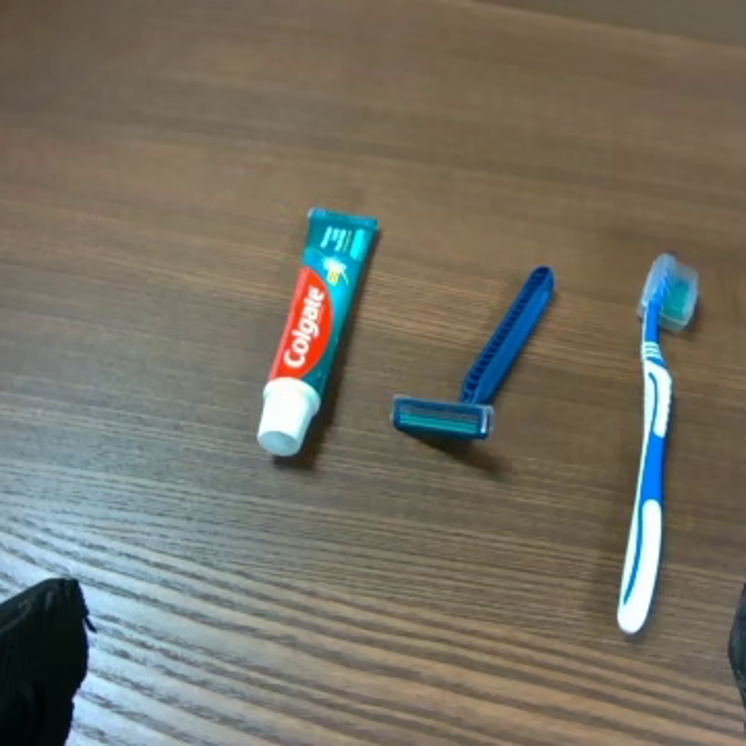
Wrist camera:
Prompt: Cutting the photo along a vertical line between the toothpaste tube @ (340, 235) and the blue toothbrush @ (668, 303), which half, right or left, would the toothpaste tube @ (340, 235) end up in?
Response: left

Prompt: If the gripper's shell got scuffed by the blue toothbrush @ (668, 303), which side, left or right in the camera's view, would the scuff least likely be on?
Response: left

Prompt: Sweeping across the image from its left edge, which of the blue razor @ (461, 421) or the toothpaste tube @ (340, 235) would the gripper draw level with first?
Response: the toothpaste tube

